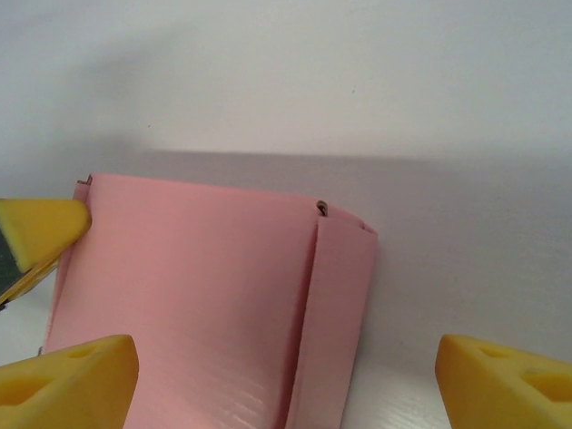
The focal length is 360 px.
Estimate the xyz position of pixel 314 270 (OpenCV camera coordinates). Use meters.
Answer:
(0.008, 0.016, 0.102)

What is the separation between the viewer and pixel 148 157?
22.7 cm

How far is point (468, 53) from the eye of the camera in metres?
0.13

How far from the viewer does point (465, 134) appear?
0.403 feet

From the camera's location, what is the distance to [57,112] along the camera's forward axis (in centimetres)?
31.9

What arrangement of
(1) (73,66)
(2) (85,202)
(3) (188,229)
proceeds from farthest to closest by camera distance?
(1) (73,66), (2) (85,202), (3) (188,229)

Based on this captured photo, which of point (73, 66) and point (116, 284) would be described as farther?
point (73, 66)

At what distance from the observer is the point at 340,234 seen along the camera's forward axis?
4.31 inches

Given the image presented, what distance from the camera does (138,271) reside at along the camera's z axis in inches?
5.85

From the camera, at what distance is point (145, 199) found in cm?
15.4

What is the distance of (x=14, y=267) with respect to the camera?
0.511ft

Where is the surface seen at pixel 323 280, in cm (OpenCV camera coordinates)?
(1.1, 2.0, 10.6)

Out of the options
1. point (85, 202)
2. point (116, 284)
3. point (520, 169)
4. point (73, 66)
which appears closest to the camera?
point (520, 169)

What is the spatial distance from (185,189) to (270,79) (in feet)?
0.25

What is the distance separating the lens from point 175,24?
0.23m

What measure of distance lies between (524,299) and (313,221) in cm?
6.8

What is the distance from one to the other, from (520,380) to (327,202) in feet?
0.31

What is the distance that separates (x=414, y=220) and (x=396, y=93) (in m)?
0.05

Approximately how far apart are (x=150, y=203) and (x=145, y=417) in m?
0.08

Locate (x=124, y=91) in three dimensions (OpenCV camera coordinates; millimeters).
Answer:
(-118, -90, 258)

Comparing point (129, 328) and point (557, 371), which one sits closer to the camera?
point (557, 371)

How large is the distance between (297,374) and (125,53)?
26.7 cm

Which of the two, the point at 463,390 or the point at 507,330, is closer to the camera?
the point at 463,390
